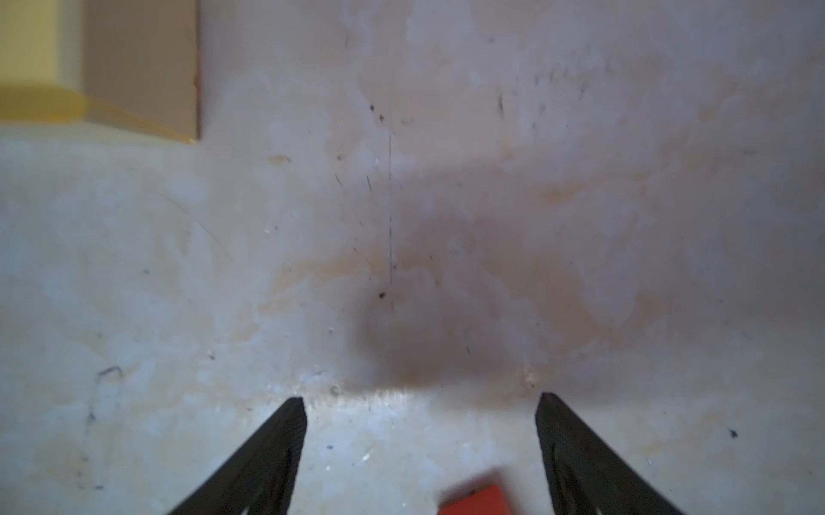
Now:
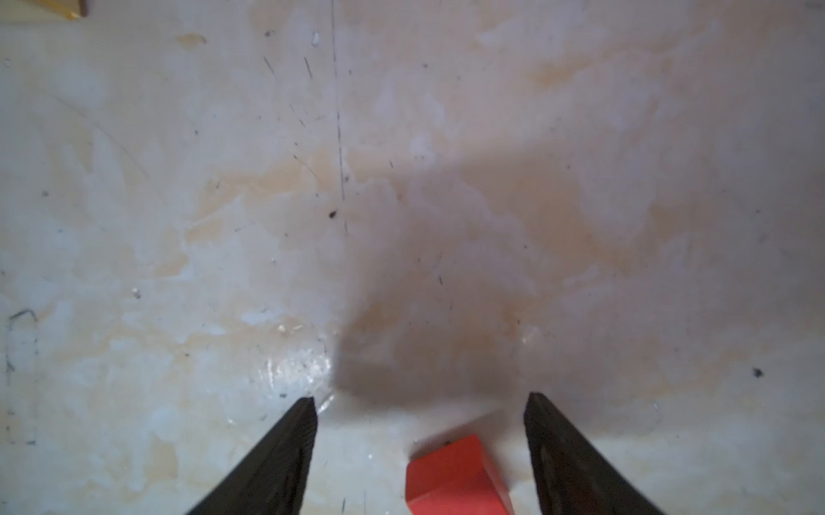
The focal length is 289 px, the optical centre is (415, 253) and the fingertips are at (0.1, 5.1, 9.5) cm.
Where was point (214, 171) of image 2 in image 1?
[288, 258]
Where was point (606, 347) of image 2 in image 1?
[605, 409]
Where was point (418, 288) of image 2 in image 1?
[449, 355]
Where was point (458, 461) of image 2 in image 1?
[481, 508]
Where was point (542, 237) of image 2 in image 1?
[551, 317]
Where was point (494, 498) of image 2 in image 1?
out of view
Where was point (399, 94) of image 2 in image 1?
[438, 205]
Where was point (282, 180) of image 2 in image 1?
[342, 266]
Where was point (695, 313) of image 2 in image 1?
[678, 382]
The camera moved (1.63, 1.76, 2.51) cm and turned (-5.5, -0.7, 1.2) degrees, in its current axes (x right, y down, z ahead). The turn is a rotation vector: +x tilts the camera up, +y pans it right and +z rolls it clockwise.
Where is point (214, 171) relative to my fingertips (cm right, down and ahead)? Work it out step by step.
Match in image 1: (288, 258)
Lens distortion: small
Without the rotation = (288, 258) rotated by (5.5, 0.7, -1.2) degrees = (292, 233)
Disparity in x = 292 − 214 = 78 px
Pixels from centre = 292 − 415 = -123 px
Depth = (focal length × move right − pixels from centre × move ahead) ÷ disparity = (289 × 1.63 − (-123) × 2.51) ÷ 78 = (471.07 − (-308.73)) ÷ 78 = 779.8 ÷ 78 = 10.0 cm
Right of the camera ≈ -7.0 cm
Down from the camera ≈ -2.6 cm
Offset = (right, down, depth) − fingertips = (-7.0, -2.6, 10.0) − (0.1, 5.1, 9.5) = (-7.1, -7.7, 0.5) cm
Between the fingers? no
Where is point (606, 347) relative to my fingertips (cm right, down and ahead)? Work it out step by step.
Match in image 1: (605, 409)
Lens distortion: small, but non-square pixels can throw off triangulation
Depth by eye ≈ 10.4 cm
Right of the camera ≈ 6.9 cm
Down from the camera ≈ 3.2 cm
Offset = (right, down, depth) − fingertips = (6.9, 3.2, 10.4) − (0.1, 5.1, 9.5) = (6.8, -1.9, 0.9) cm
Between the fingers? no
